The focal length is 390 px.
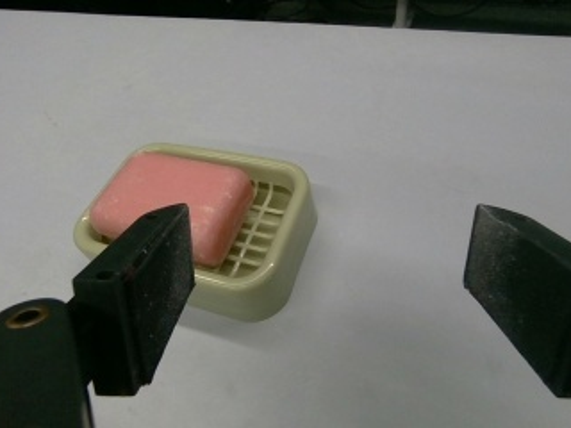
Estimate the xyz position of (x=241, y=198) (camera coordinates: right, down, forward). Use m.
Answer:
(-0.023, -0.008, 0.205)

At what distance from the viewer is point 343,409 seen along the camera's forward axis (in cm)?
17.1

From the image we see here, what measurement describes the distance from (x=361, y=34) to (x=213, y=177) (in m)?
0.23

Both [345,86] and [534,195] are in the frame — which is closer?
[534,195]

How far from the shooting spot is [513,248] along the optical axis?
0.08m

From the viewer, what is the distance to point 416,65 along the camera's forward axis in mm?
309

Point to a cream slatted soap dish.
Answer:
[295,225]

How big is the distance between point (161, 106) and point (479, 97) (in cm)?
25.1

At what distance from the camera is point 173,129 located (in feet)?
1.01

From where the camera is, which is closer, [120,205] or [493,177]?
[120,205]

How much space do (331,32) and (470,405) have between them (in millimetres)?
318

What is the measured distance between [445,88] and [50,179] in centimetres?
30.5

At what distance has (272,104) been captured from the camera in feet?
1.01

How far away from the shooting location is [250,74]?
0.34 m

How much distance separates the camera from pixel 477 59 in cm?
30.2

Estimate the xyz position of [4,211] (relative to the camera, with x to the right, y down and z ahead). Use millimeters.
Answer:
(-202, -2, 283)

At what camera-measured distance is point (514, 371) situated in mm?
168

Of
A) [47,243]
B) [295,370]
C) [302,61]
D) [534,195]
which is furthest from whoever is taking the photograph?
[302,61]
